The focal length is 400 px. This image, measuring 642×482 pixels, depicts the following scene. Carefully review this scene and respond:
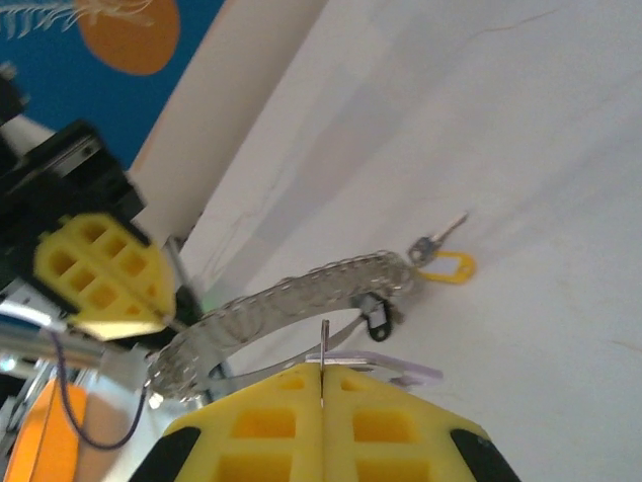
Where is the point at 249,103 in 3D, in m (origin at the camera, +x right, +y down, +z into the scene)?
(-0.142, -0.272, 0.786)

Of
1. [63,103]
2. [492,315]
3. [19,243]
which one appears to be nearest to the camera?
[19,243]

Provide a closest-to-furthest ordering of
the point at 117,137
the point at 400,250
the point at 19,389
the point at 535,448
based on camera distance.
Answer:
the point at 535,448
the point at 400,250
the point at 117,137
the point at 19,389

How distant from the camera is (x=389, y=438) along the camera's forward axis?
7.2cm

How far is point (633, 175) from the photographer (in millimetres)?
215

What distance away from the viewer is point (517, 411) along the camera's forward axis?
20.8cm

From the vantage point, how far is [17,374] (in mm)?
1101

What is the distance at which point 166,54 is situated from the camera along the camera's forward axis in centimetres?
69.0

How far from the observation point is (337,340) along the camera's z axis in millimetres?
329

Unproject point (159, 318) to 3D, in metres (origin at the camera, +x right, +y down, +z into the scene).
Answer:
(-0.077, 0.037, 0.188)

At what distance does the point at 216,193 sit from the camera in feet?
2.318

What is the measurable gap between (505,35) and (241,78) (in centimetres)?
54.9

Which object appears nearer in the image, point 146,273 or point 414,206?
point 146,273

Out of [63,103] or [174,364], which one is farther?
[63,103]

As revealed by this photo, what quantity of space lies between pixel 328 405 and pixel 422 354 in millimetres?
209

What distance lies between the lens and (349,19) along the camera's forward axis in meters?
0.586

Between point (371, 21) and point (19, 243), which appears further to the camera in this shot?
point (371, 21)

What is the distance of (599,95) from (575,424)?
196mm

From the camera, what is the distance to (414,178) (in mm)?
341

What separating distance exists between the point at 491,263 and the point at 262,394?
21.7 cm

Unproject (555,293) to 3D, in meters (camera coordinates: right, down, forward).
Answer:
(0.130, 0.029, 0.219)

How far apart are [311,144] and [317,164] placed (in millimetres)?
48
